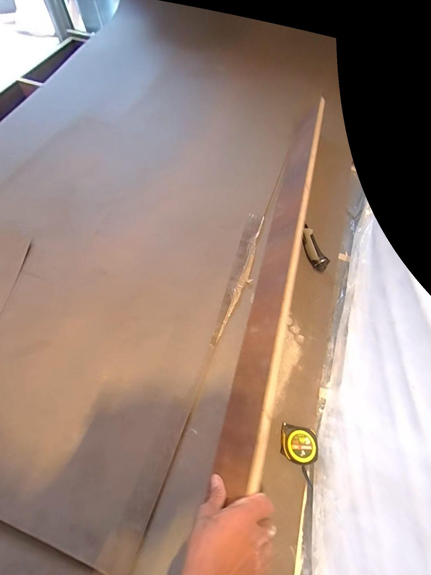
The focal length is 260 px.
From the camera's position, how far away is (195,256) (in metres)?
0.686

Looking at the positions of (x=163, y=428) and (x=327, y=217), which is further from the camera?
(x=327, y=217)

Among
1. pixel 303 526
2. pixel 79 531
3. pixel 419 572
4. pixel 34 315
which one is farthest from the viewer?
pixel 34 315

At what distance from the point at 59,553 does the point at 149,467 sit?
17.0cm

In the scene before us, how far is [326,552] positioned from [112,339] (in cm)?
53.0

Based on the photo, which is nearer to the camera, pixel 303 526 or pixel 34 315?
pixel 303 526

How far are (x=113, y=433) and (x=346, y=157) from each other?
97.6 cm

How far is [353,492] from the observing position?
1.314 ft

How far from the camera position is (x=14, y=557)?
0.408m

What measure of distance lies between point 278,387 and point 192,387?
0.181 meters

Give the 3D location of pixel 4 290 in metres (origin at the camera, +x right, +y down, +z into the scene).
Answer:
(-0.504, 0.007, 0.615)

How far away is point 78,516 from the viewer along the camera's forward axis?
43.3 cm

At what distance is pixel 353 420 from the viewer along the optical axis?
1.498ft

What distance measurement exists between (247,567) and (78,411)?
1.233 ft

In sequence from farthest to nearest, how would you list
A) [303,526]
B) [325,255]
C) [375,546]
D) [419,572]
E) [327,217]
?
[327,217]
[325,255]
[303,526]
[375,546]
[419,572]

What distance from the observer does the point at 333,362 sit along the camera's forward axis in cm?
56.9

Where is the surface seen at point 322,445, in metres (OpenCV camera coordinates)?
(0.200, 0.296, 0.482)

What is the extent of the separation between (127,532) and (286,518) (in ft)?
0.893

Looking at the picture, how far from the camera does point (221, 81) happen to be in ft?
3.439

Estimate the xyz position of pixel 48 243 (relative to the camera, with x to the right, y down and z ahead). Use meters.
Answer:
(-0.437, -0.115, 0.674)

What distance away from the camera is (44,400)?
0.508 meters

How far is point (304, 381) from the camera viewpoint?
55.4cm
